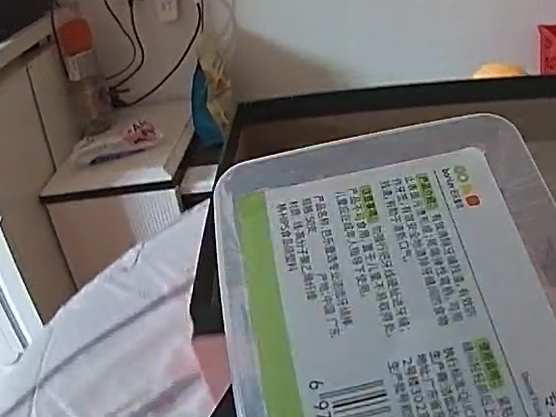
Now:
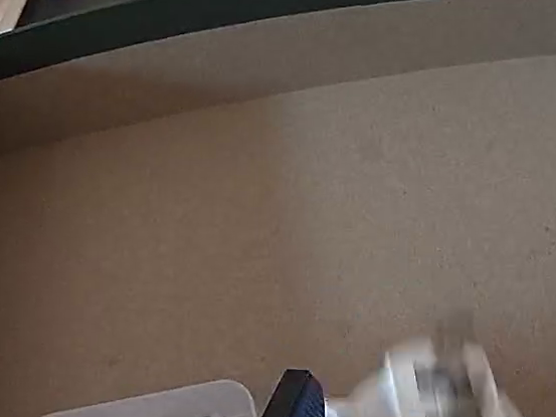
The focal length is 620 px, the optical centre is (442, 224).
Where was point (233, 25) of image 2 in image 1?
[396, 109]
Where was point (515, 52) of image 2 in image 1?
[546, 134]
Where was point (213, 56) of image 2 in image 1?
[384, 125]
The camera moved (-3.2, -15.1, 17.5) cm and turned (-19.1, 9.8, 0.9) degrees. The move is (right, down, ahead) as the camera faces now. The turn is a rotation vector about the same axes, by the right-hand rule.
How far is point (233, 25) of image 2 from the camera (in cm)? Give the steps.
Same point in image 1: (396, 109)
Lens distortion: too large to triangulate
Depth ≈ 21.1 cm
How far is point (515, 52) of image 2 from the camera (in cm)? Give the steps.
Same point in image 1: (546, 134)
Lens distortion: too large to triangulate
Depth ≈ 26.3 cm
